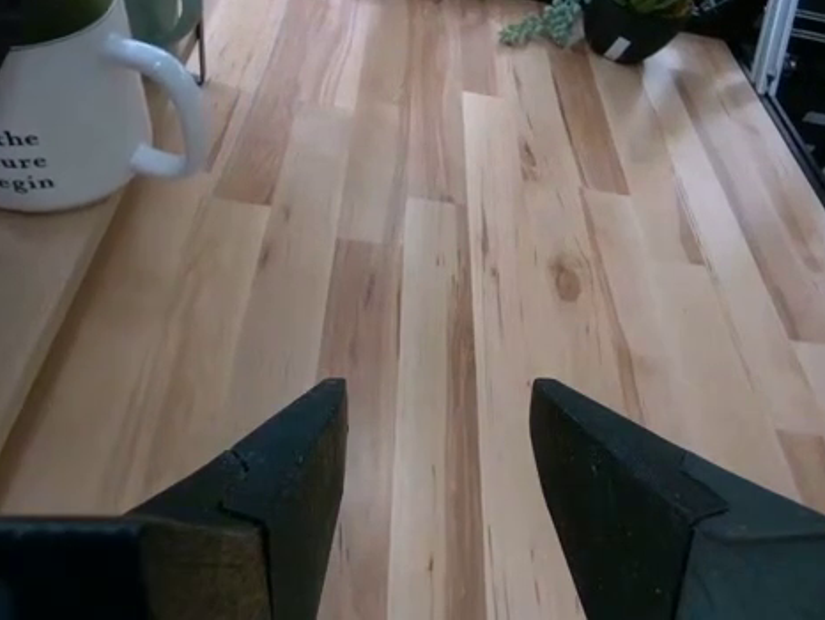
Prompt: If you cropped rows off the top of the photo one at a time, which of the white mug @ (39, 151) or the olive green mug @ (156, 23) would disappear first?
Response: the olive green mug

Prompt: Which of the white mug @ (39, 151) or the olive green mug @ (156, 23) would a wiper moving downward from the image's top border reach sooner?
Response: the olive green mug

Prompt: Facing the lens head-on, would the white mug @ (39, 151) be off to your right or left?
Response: right

